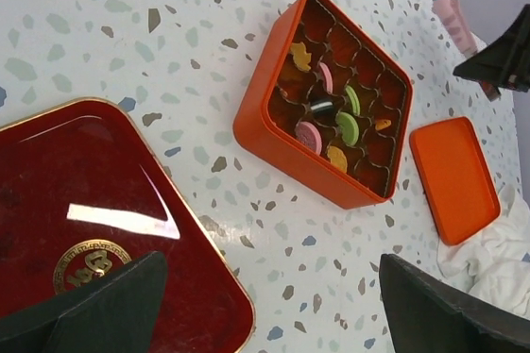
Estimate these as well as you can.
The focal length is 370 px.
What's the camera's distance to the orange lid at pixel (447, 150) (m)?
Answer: ~0.598 m
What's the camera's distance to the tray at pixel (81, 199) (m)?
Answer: ~0.279 m
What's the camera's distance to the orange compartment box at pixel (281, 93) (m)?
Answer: ~0.364 m
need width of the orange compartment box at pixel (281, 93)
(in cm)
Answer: ~19.3 cm
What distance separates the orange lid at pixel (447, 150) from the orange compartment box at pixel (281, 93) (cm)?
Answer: ~35.4 cm
